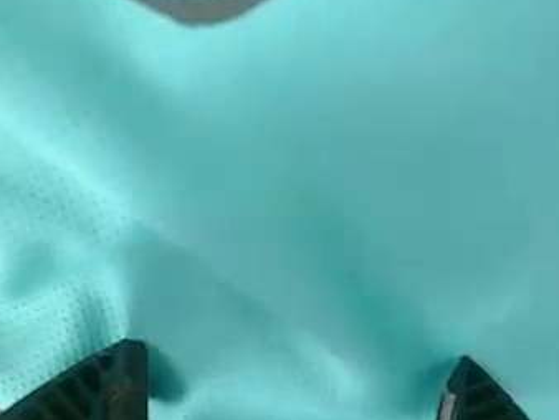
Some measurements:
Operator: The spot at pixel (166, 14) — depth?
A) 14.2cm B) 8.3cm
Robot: B) 8.3cm
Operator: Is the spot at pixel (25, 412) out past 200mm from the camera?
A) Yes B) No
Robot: B) No
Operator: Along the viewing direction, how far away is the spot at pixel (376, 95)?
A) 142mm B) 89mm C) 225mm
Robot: B) 89mm
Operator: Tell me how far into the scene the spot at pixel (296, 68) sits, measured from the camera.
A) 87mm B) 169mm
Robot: A) 87mm
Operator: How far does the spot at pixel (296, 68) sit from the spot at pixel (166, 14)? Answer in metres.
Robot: 0.016m
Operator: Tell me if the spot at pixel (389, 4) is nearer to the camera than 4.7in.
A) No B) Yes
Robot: B) Yes
